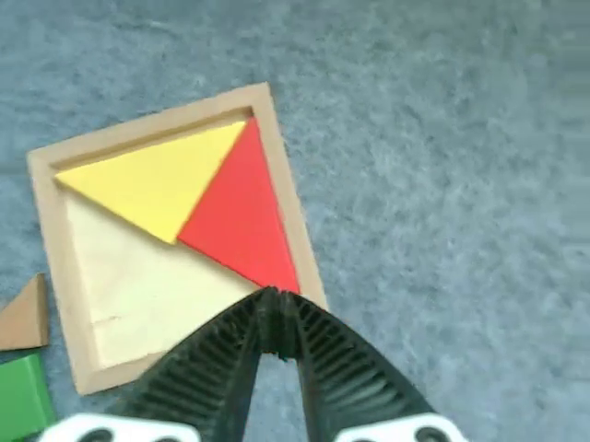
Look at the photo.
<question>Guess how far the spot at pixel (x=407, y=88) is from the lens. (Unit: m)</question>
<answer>about 0.202 m</answer>
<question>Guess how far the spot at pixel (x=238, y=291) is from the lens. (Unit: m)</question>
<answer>about 0.195 m</answer>
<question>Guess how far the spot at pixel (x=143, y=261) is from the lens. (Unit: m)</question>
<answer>about 0.200 m</answer>
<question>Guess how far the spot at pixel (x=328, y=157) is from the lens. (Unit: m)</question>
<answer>about 0.202 m</answer>
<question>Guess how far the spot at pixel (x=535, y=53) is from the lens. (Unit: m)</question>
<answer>about 0.200 m</answer>
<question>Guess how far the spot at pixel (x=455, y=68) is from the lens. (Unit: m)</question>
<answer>about 0.202 m</answer>
